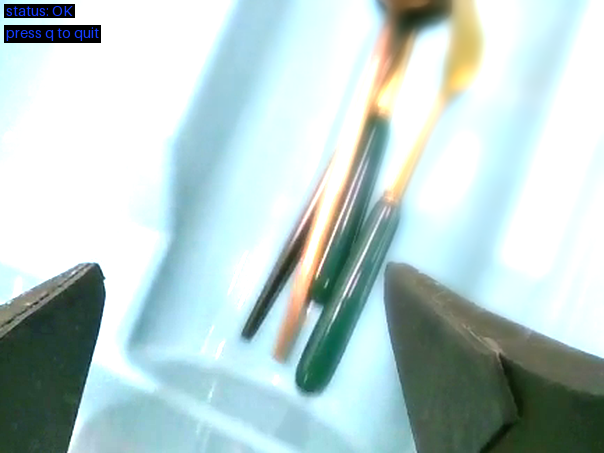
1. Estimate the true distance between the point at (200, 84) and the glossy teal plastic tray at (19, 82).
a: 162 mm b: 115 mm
b
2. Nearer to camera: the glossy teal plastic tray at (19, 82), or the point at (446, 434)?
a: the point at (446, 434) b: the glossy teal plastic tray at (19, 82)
a
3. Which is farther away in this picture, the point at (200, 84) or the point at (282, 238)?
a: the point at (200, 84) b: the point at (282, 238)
b
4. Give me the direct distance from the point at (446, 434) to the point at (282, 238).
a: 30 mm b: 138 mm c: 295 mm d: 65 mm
b
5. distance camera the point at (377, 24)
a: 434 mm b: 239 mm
b
